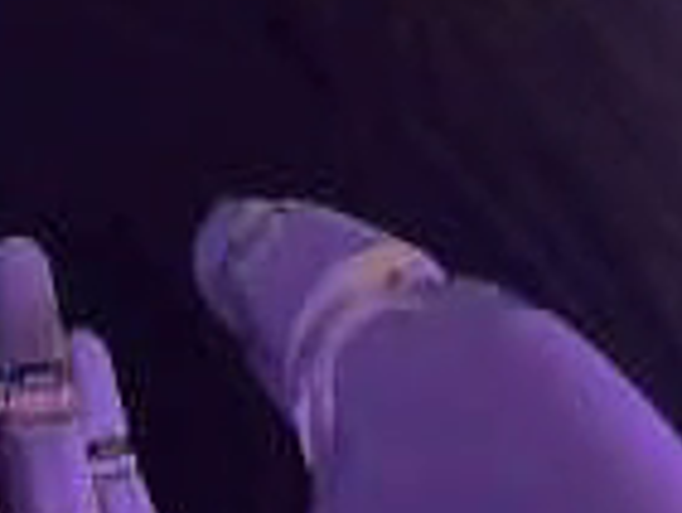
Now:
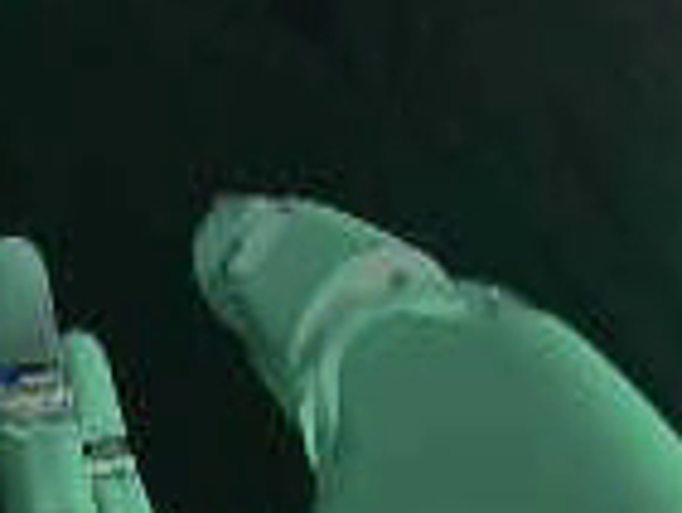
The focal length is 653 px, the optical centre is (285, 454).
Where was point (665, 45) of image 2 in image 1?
[641, 58]
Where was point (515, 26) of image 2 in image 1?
[488, 39]
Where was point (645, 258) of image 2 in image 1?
[619, 270]
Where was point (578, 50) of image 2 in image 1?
[551, 63]
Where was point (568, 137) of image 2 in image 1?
[540, 150]
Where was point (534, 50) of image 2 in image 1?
[507, 63]
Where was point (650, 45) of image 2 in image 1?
[626, 58]
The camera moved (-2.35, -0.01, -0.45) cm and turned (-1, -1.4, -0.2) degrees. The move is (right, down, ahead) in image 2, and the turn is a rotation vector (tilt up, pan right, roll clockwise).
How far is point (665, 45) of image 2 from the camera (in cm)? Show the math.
Same point in image 1: (641, 58)
Lens distortion: too large to triangulate
Depth by eye ≈ 145.9 cm
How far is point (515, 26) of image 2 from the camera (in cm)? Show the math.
Same point in image 1: (488, 39)
Lens distortion: too large to triangulate
Depth by eye ≈ 113.5 cm
